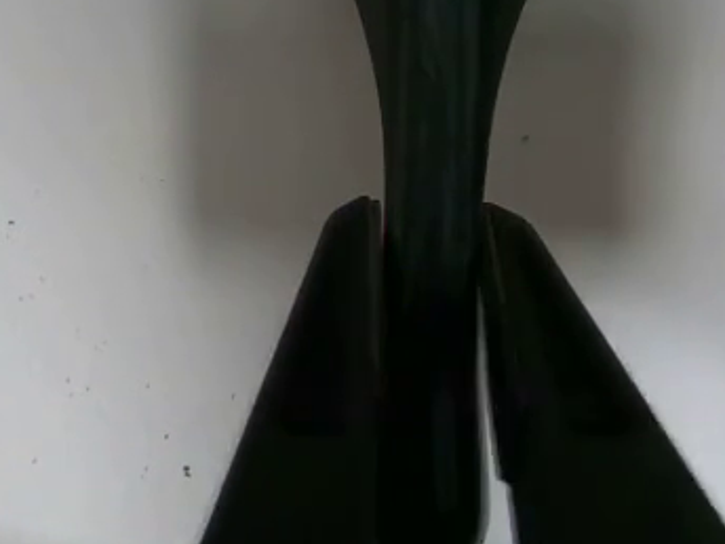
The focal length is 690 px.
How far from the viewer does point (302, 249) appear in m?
0.162

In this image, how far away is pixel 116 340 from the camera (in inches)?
6.68

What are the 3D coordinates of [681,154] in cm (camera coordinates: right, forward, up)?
(7.2, 15.2, 2.7)

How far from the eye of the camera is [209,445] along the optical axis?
0.575 feet

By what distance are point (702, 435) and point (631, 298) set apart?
0.134ft

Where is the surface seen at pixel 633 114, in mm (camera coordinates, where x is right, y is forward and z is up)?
(61, 151, 35)

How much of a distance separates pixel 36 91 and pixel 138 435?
3.40 inches

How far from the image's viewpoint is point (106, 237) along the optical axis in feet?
0.536

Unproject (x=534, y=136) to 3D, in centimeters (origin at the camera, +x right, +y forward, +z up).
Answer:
(3.9, 15.2, 3.1)

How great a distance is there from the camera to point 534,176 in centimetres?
15.5

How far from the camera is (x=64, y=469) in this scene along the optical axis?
0.179m

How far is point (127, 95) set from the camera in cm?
15.5

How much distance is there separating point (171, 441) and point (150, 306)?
0.117ft

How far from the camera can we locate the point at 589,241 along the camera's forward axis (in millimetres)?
158

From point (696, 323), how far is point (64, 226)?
0.152 metres

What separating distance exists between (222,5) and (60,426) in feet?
0.365

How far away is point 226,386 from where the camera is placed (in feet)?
0.562
